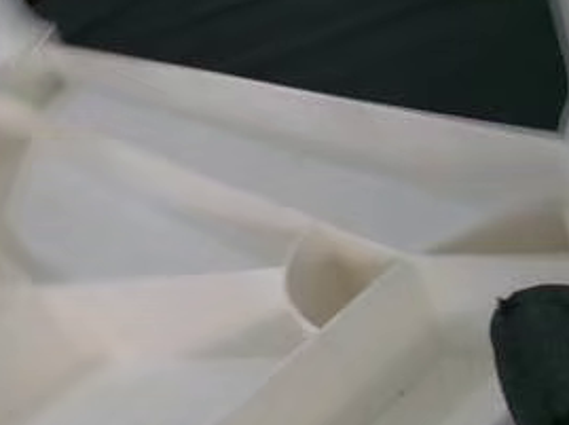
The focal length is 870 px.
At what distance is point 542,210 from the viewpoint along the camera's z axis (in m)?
0.22

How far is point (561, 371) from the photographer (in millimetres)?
89

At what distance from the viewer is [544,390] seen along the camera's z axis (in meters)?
0.09

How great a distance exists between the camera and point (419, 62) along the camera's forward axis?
37.7cm

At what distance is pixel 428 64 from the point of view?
37.0 cm

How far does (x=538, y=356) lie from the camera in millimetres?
93

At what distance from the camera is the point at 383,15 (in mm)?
441

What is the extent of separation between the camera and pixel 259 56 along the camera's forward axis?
1.519 ft

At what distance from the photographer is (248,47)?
48.1cm
